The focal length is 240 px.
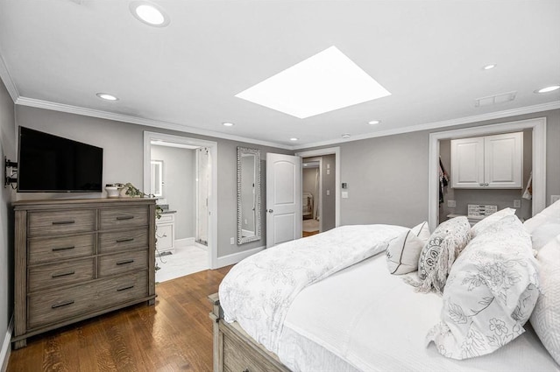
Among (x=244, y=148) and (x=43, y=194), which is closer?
(x=43, y=194)

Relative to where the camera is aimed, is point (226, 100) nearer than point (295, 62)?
No

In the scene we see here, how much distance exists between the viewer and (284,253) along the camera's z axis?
5.32 ft

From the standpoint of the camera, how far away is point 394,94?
2335mm

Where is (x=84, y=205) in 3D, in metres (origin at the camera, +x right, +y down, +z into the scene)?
(-1.93, 0.19, 2.32)

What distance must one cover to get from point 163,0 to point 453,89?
2.46 meters

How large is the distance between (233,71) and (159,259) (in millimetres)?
3938

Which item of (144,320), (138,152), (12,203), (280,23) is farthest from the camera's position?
(138,152)

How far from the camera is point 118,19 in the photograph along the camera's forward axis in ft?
4.26

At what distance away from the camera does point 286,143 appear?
497 centimetres

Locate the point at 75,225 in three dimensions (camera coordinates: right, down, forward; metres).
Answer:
(-1.99, 0.38, 2.28)

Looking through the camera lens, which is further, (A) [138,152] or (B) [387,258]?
(A) [138,152]

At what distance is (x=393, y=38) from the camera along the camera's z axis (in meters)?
1.46

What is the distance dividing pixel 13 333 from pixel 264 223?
346cm

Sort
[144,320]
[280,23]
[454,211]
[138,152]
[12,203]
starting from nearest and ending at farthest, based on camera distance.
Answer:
1. [280,23]
2. [12,203]
3. [144,320]
4. [138,152]
5. [454,211]

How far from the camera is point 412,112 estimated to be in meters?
2.92

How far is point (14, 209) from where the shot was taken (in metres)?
1.96

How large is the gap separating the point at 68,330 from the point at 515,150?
6.13 meters

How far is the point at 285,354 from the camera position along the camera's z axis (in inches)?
44.4

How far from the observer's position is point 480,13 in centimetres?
125

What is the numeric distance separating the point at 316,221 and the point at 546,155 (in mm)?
6441

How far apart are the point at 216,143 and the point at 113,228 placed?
6.76 feet

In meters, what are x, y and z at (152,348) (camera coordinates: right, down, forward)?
(-1.11, 1.41, 2.04)
